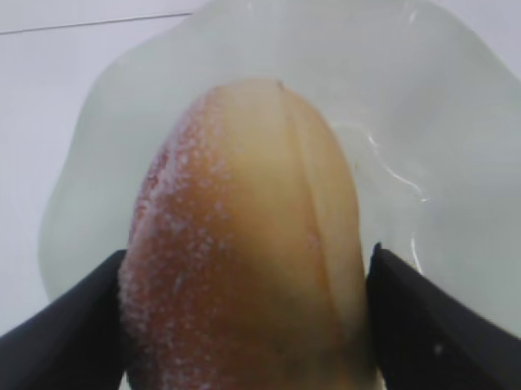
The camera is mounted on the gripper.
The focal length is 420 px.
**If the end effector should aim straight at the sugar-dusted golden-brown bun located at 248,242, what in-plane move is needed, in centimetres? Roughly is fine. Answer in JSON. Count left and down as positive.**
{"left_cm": 0, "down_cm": -3}

